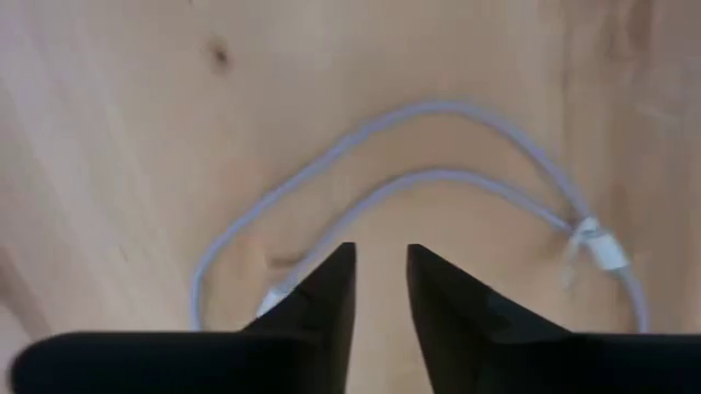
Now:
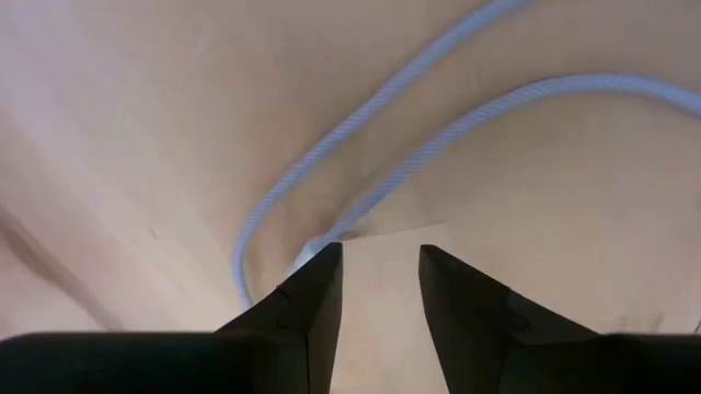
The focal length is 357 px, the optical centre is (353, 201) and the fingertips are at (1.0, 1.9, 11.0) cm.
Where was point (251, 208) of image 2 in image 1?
[214, 237]
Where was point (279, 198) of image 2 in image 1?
[241, 229]
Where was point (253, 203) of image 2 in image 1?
[216, 233]
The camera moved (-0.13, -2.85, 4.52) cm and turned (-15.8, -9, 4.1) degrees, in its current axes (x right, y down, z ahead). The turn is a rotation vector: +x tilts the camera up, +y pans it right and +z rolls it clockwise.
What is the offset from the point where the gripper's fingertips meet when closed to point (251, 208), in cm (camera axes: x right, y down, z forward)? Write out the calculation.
Same point in image 1: (214, 237)
Lens distortion: small
Corrected for the turn = (214, 237) rotated by (15.8, 9, -4.1) degrees = (274, 146)
Shift in y = 146 − 208 = -62 px
Pixels from centre = 146 − 201 = -55 px
Depth = (focal length × move down − pixels from centre × move ahead) ÷ shift = (357 × (-2.85) − (-55) × 4.52) ÷ (-62) = (-1017.45 − (-248.6)) ÷ (-62) = -768.85 ÷ (-62) = 12.4 cm
Right of the camera = (x − centre x) × depth ÷ focal length = (251 − 353) × 12.4 ÷ 357 = -3.5 cm
Down from the camera = (y − centre y) × depth ÷ focal length = (208 − 201) × 12.4 ÷ 357 = 0.2 cm
From the fingertips = (right, down, depth) − fingertips = (-3.5, 0.2, 12.4) − (1.0, 1.9, 11.0) = (-4.5, -1.7, 1.4) cm
Between the fingers? no
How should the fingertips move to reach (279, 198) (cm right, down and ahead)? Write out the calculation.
Same point in image 1: (241, 229)
Lens distortion: small
Corrected for the turn = (241, 229) rotated by (15.8, 9, -4.1) degrees = (298, 136)
Shift in y = 136 − 198 = -62 px
Pixels from centre = 136 − 201 = -65 px
Depth = (focal length × move down − pixels from centre × move ahead) ÷ shift = (357 × (-2.85) − (-65) × 4.52) ÷ (-62) = (-1017.45 − (-293.8)) ÷ (-62) = -723.65 ÷ (-62) = 11.7 cm
Right of the camera = (x − centre x) × depth ÷ focal length = (279 − 353) × 11.7 ÷ 357 = -2.4 cm
Down from the camera = (y − centre y) × depth ÷ focal length = (198 − 201) × 11.7 ÷ 357 = -0.1 cm
From the fingertips = (right, down, depth) − fingertips = (-2.4, -0.1, 11.7) − (1.0, 1.9, 11.0) = (-3.4, -2.0, 0.7) cm
Between the fingers? maybe
